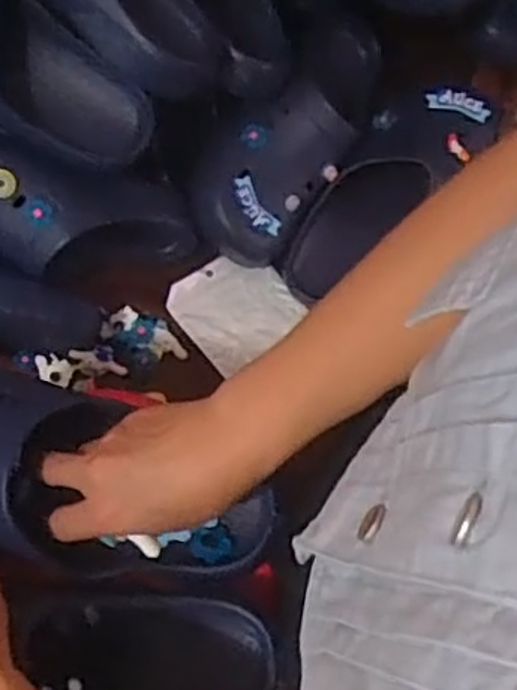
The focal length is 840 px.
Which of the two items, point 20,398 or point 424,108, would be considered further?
point 424,108

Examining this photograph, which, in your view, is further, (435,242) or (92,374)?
(92,374)

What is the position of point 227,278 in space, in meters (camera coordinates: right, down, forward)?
(-0.033, -0.069, 0.876)

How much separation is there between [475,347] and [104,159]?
550 millimetres

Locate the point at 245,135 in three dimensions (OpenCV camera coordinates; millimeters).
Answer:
(-13, -201, 818)

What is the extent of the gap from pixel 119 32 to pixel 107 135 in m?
0.086

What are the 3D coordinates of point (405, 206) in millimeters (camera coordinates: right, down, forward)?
(145, -137, 841)

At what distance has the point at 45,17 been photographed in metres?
0.697

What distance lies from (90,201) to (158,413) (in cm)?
34.8

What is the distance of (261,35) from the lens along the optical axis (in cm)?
81.4

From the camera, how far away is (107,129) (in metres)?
0.740

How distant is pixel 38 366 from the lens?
2.740 ft

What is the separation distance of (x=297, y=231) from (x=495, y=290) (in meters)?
0.601

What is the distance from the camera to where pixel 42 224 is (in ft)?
2.466

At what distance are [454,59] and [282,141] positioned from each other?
27.9cm

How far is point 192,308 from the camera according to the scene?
0.854 meters

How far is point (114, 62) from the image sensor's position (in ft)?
2.374

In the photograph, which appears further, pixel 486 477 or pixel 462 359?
pixel 462 359

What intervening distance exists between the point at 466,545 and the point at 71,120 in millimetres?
601

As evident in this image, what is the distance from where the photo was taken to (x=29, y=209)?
0.744 m

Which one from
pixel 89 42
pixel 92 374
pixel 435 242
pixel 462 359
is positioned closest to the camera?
pixel 462 359

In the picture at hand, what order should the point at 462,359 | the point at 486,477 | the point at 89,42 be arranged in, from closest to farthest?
the point at 486,477 < the point at 462,359 < the point at 89,42

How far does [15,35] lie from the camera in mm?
695
